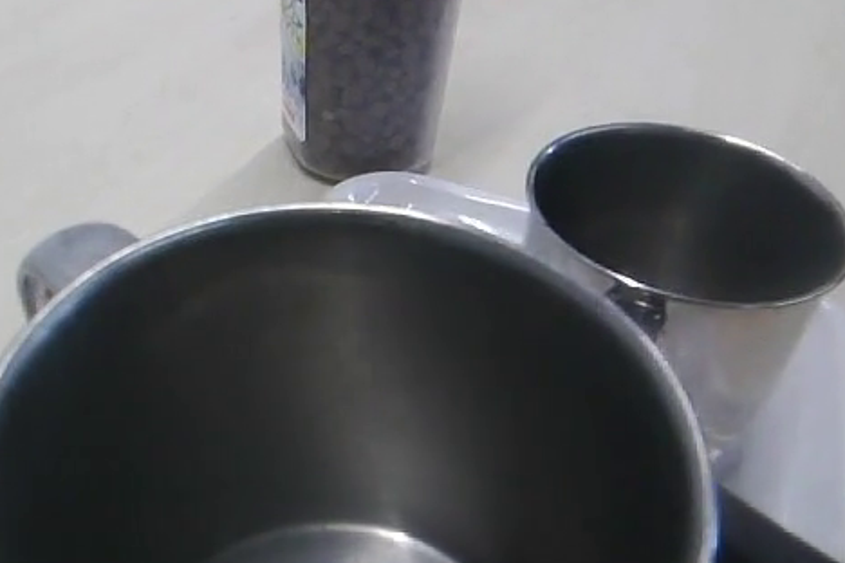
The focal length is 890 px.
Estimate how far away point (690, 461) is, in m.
0.088
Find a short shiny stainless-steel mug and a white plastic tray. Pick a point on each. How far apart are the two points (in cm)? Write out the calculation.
Short shiny stainless-steel mug: pixel (714, 240), depth ≈ 26.4 cm
White plastic tray: pixel (802, 471), depth ≈ 26.0 cm
Difference across the image ≈ 7.1 cm
Depth difference = 26.4 - 26.0 = 0.4 cm
Distance = sqrt(difference across the image^2 + depth difference^2) = sqrt(7.1^2 + 0.4^2) = 7.1 cm
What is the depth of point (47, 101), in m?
0.391
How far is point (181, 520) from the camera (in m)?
0.125
